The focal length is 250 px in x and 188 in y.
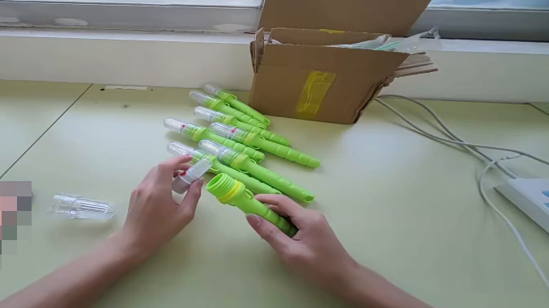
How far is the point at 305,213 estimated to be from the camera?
0.30m

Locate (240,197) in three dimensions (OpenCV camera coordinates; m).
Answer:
(-0.038, 0.061, 0.289)

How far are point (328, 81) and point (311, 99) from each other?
0.05 metres

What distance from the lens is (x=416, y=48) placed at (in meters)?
0.46

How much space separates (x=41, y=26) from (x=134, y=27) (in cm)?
21.0

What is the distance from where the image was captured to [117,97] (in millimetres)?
471

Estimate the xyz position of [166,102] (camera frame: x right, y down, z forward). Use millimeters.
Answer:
(-232, -145, 505)

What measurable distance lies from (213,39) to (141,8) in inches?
6.69

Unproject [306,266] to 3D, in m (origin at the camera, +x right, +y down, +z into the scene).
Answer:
(0.024, 0.135, 0.287)

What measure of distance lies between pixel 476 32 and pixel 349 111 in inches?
13.91

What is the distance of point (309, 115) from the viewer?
510 millimetres

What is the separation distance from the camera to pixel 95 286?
9.35 inches

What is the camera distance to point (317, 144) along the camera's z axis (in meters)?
0.56

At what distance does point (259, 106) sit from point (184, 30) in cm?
27.3

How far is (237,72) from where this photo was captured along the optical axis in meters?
0.54

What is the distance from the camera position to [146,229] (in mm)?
265

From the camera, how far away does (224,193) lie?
28.2 cm

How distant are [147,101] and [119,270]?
1.296ft
